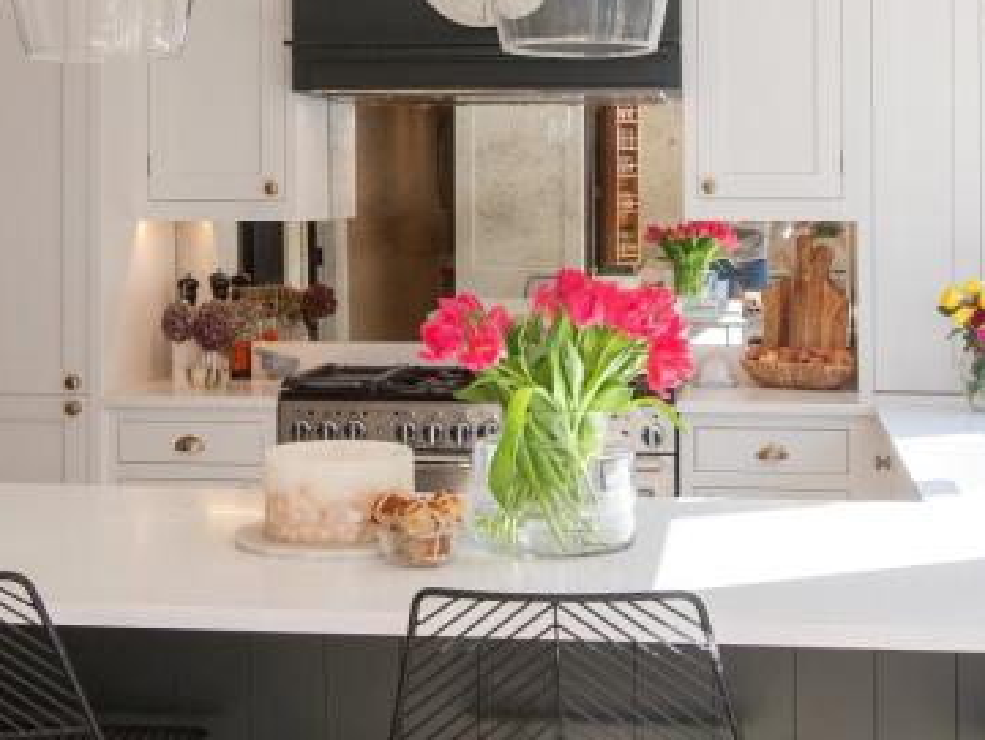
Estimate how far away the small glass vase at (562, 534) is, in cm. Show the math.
Edge pixels: (467, 492), (638, 492)
Actual size ~ 26.0 cm
Size in pixels = 638 - 467 = 171 px
Focal length ~ 1970 px
Depth = focal length * actual size / size in pixels = 1970 * 26.0 / 171 = 299.5 cm
